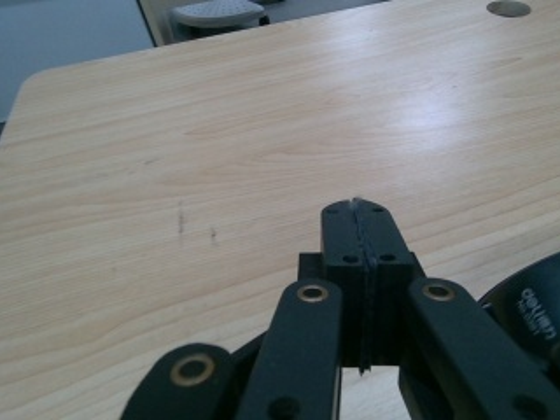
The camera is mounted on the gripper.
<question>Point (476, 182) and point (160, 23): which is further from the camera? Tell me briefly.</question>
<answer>Farther: point (160, 23)</answer>
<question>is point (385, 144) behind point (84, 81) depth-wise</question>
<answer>Nope</answer>
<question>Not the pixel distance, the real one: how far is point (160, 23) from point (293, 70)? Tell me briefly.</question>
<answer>Around 122.6 cm, point to point.</answer>
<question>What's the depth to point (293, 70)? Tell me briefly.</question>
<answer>38.3 cm.</answer>
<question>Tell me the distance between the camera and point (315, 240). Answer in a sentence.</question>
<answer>I'd estimate 24.0 cm.</answer>
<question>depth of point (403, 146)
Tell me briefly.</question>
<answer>28.9 cm, roughly.</answer>
